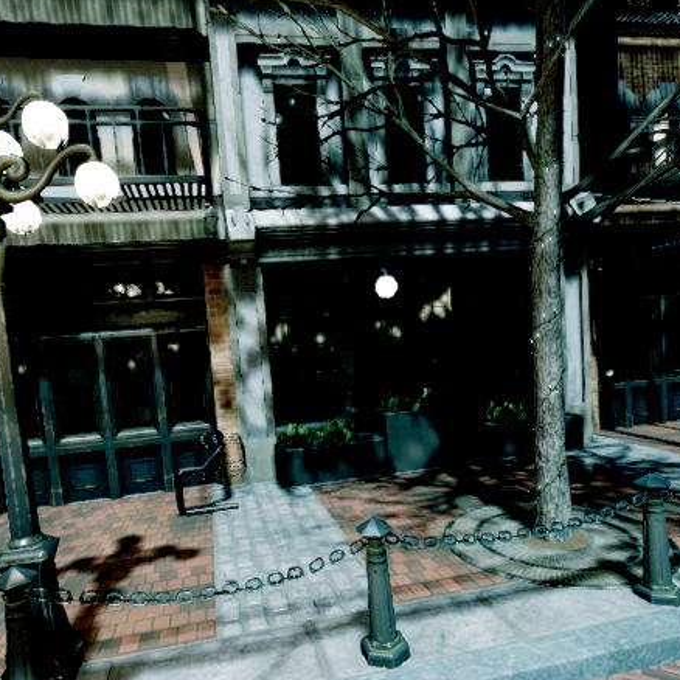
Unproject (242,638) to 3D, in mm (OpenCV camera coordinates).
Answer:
(-656, 2002, 3118)

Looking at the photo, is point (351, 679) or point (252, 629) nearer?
point (351, 679)

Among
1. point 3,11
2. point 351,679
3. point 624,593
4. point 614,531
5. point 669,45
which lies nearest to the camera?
point 351,679

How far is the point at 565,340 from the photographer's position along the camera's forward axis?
315 inches

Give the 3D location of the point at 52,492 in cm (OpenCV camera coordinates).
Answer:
(-390, 207, 627)

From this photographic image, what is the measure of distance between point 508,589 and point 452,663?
3.36 ft

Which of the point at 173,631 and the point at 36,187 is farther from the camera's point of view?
the point at 173,631

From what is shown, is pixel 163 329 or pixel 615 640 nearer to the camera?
pixel 615 640

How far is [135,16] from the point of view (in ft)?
22.7

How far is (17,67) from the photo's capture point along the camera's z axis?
6.51 m

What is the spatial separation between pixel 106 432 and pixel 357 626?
4.70m

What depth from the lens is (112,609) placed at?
11.8 ft

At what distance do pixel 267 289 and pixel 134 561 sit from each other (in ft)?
13.0

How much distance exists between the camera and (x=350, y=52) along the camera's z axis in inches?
287

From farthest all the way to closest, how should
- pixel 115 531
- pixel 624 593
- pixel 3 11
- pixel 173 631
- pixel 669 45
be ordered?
pixel 669 45 > pixel 3 11 > pixel 115 531 > pixel 624 593 > pixel 173 631

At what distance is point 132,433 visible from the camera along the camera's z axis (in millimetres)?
6608

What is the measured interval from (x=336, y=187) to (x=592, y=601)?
19.2ft

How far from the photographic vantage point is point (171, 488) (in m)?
6.68

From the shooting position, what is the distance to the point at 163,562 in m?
4.40

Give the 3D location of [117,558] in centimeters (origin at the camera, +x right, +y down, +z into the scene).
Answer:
(-219, 214, 455)

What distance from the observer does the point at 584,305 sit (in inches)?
318

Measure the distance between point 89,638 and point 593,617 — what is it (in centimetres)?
344

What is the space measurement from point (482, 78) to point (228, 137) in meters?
3.93
